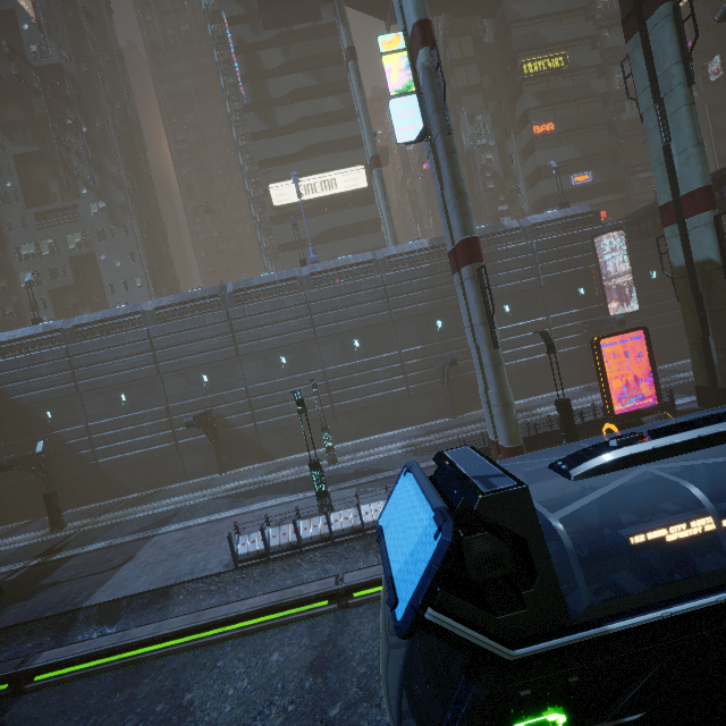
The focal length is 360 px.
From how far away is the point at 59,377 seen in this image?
87.7ft

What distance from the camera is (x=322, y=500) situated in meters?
15.5

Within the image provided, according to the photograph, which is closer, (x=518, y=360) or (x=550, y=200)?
(x=518, y=360)

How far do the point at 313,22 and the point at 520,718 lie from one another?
53.1 m

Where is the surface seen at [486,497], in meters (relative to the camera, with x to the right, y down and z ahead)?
(1.40, 1.53, 4.12)

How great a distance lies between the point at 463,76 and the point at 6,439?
175 ft

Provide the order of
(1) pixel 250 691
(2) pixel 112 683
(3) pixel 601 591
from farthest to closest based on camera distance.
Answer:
(2) pixel 112 683
(1) pixel 250 691
(3) pixel 601 591

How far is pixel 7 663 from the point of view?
11.3 metres

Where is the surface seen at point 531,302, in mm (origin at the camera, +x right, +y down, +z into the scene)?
(13262, -4778, 28578)

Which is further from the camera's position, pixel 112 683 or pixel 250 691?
pixel 112 683

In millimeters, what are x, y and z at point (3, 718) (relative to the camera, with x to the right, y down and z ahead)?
(-10014, 9919, 10125)

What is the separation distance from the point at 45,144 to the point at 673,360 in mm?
66778

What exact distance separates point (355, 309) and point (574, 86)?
34988 mm

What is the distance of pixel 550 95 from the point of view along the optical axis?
37.8 meters

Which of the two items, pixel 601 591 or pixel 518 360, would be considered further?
pixel 518 360

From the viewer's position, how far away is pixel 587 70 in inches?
1506

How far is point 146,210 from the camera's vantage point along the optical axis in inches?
1822

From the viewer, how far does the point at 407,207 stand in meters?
63.7

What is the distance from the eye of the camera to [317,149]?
39719mm

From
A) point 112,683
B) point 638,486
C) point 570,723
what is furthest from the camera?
point 112,683

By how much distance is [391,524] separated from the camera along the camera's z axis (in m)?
5.57

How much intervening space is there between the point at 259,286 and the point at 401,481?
2477 cm

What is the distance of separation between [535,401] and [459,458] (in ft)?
80.9
